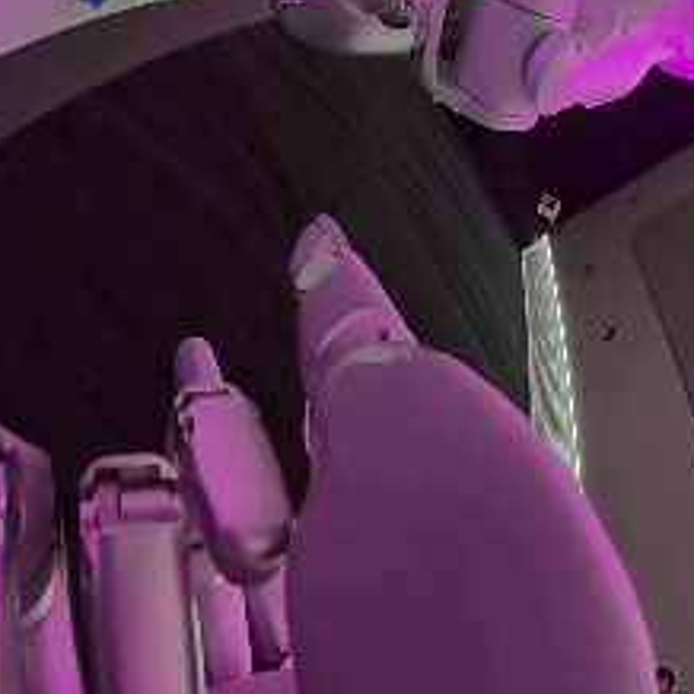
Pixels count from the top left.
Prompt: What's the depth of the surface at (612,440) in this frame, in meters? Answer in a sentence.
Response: That's 1.55 m.

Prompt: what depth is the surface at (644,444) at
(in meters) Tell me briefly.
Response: Somewhere near 1.44 m.

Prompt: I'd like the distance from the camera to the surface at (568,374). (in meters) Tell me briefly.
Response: Maybe 1.95 m.

